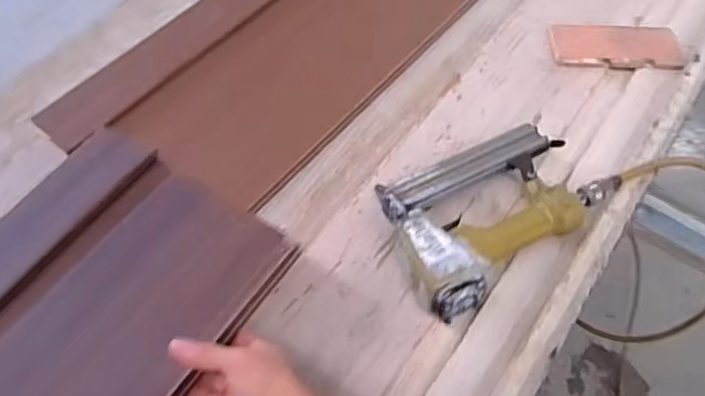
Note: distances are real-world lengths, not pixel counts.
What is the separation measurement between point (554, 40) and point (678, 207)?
1.032 metres

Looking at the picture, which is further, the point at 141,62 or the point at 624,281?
the point at 624,281

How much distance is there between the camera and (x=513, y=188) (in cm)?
71.8

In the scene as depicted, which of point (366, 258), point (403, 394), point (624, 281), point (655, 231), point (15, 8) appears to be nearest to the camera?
point (403, 394)

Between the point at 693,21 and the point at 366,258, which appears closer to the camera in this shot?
the point at 366,258

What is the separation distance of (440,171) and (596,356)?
102.2 centimetres

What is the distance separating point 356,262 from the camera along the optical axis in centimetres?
66.7

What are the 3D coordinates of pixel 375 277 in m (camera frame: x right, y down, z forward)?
(0.024, 0.085, 0.657)

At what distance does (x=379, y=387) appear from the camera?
601mm

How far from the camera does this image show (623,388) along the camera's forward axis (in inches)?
57.40

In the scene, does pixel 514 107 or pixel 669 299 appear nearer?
pixel 514 107

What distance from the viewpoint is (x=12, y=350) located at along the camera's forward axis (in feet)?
1.686

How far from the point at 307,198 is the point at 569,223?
0.288 metres

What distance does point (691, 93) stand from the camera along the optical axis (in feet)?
2.490

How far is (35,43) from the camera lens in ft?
2.795

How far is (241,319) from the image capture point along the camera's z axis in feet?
1.691

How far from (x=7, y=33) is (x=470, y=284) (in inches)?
27.22

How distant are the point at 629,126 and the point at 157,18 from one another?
2.140ft

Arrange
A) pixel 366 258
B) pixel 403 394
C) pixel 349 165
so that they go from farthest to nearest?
pixel 349 165 → pixel 366 258 → pixel 403 394

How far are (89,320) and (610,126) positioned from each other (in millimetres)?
638

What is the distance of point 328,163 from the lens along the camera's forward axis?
29.31 inches

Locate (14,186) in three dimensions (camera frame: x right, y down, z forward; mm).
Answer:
(-392, -13, 716)

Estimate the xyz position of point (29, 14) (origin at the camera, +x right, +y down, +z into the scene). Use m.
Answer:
(-0.442, -0.251, 0.845)
